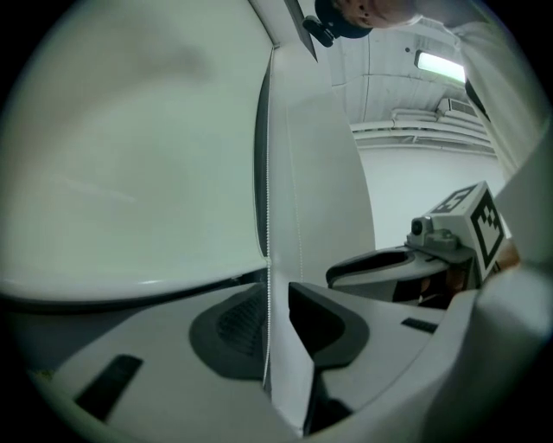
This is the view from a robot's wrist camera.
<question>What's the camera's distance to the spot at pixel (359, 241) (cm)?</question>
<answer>22.6</answer>
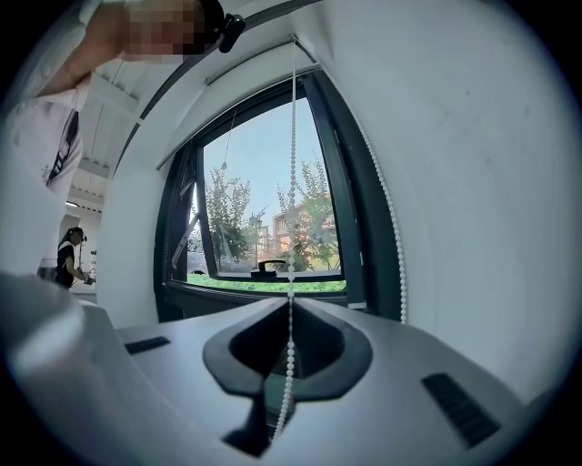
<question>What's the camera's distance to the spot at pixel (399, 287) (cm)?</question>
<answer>16.0</answer>
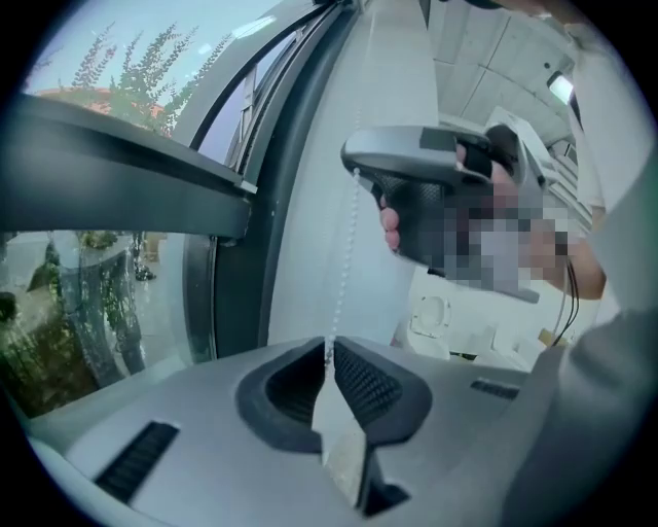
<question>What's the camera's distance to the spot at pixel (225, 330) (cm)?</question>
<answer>29.6</answer>
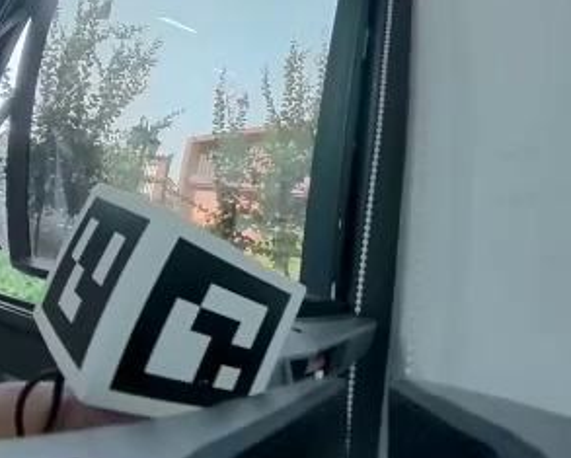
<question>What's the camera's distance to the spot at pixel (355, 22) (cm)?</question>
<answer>29.3</answer>
